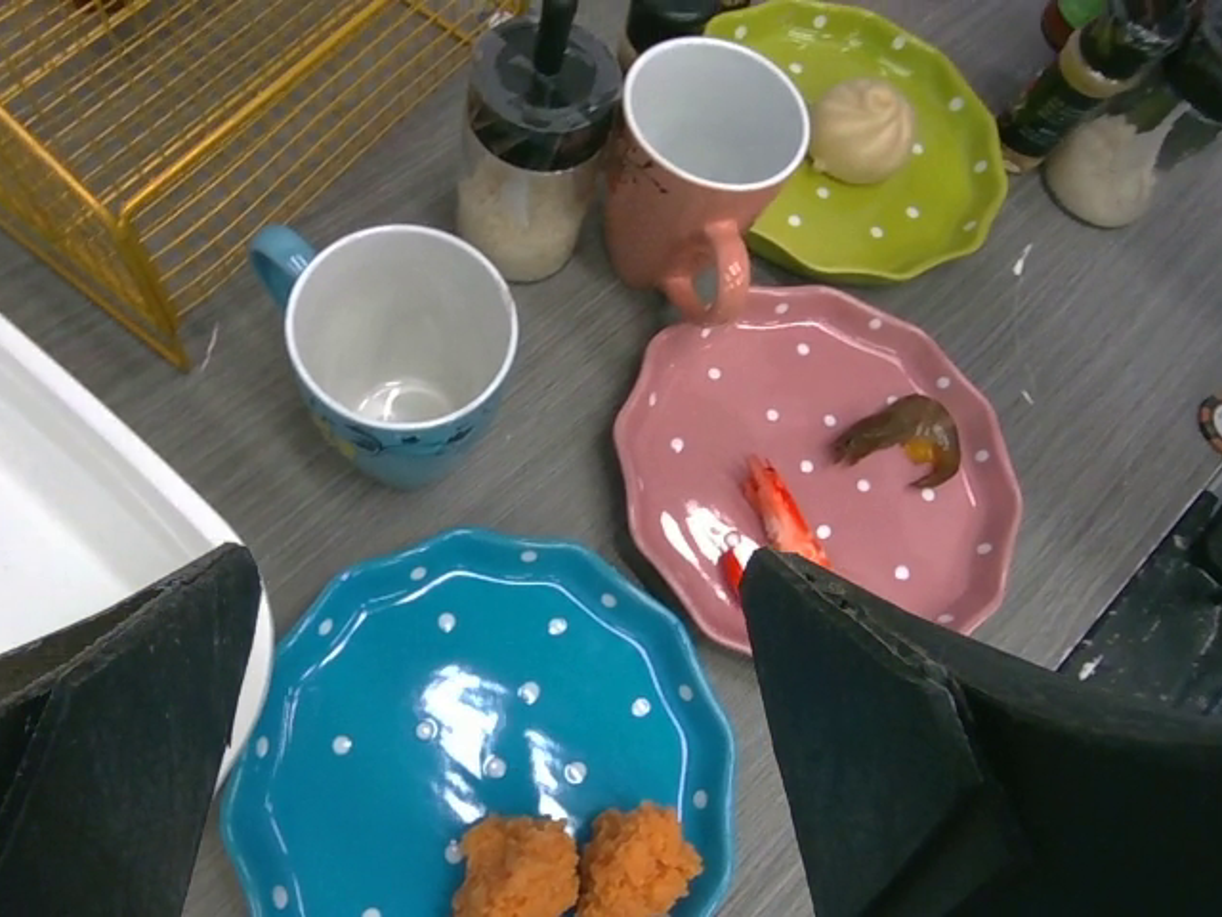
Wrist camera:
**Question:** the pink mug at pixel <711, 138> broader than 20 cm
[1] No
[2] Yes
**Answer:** 1

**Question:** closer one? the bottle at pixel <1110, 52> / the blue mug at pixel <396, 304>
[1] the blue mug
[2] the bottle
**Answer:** 1

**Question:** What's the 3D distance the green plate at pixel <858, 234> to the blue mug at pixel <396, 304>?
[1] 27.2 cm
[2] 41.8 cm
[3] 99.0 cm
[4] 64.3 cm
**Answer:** 1

